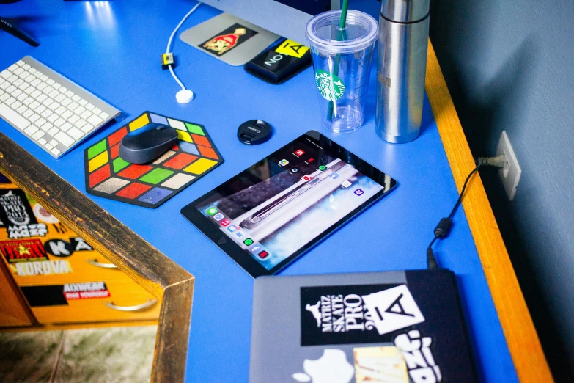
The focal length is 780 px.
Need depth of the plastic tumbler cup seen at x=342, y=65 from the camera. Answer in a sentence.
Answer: Relative to the camera, the plastic tumbler cup seen at x=342, y=65 sits at a depth of 40.5 in.
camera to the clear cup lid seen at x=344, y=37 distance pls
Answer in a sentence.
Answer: The estimated depth of the clear cup lid seen at x=344, y=37 from the camera is 40.0 in.
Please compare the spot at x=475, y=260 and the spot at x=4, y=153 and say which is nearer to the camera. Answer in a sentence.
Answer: Between the spot at x=4, y=153 and the spot at x=475, y=260, the nearer to the camera turns out to be the spot at x=475, y=260.
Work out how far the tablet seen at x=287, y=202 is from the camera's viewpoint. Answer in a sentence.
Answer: Measured from the camera, the tablet seen at x=287, y=202 is 38.5 in away.
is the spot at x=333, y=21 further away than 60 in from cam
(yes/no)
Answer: No
